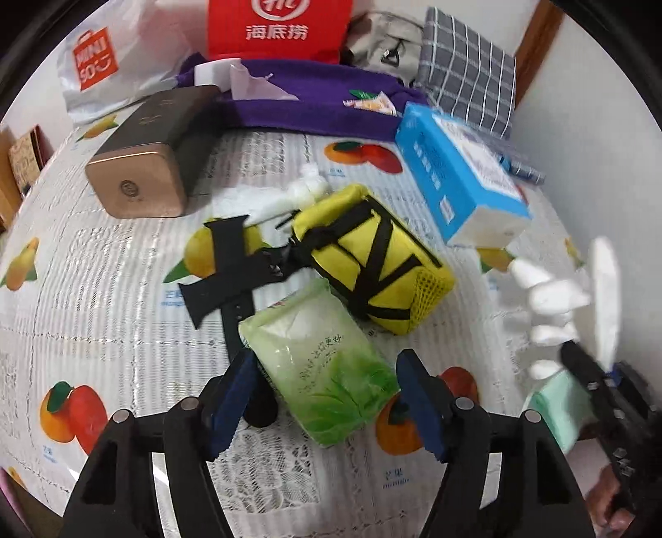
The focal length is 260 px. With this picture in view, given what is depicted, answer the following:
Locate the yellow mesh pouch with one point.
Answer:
[372,257]

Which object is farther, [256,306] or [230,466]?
[256,306]

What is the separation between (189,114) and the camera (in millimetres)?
135

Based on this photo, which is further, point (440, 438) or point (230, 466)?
point (230, 466)

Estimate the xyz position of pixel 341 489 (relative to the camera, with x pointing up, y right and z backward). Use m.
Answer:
(-0.112, 0.008, -0.108)

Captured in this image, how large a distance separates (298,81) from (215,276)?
0.358 m

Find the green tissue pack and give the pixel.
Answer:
(321, 364)

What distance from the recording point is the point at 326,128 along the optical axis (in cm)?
23.1

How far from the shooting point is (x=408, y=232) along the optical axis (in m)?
0.167

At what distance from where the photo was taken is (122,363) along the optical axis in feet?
0.369

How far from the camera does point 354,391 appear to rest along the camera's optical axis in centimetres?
11.0

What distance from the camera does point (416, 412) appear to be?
0.081 m

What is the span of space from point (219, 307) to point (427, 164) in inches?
8.39

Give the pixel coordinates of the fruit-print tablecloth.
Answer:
[104, 298]

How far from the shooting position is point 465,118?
347mm

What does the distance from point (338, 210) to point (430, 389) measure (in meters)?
0.121

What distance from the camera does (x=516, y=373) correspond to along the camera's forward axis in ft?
0.518

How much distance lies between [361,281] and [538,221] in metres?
0.341

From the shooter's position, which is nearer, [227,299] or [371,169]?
[227,299]

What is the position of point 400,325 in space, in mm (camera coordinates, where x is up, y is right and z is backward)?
(-22, 44, -147)
